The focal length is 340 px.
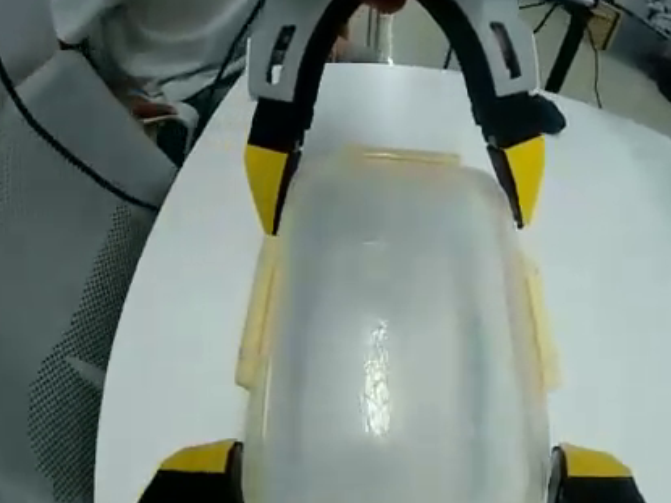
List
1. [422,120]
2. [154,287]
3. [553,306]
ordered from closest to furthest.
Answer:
[553,306]
[154,287]
[422,120]

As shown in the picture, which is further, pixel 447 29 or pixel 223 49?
pixel 223 49

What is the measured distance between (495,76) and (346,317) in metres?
0.13

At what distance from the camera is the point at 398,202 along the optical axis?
0.627 feet

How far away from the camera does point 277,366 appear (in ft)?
0.51

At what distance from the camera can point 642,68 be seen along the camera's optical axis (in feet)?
8.23

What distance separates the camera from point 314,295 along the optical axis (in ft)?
0.57

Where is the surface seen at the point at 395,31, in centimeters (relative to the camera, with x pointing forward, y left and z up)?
(215.0, -37.1, 166.7)

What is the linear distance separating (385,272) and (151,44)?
26.15 inches

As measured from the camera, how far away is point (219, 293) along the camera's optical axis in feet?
0.70

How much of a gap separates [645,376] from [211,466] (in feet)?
0.89

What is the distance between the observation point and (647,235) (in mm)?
226

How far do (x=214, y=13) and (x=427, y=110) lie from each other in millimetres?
513

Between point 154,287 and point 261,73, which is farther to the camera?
point 154,287

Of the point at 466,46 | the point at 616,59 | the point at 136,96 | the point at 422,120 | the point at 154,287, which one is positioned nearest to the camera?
the point at 466,46

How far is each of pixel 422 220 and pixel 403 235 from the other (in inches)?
0.56

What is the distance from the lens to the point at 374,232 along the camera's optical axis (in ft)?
0.62

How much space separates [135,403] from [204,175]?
191 millimetres

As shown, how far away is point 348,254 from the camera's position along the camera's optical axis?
0.18m

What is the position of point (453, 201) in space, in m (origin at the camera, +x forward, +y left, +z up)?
(0.186, -0.067, 0.030)

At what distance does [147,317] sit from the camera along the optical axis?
0.21m

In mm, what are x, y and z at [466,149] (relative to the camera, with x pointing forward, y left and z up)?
(285, -116, 95)

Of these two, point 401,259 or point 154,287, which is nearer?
point 401,259
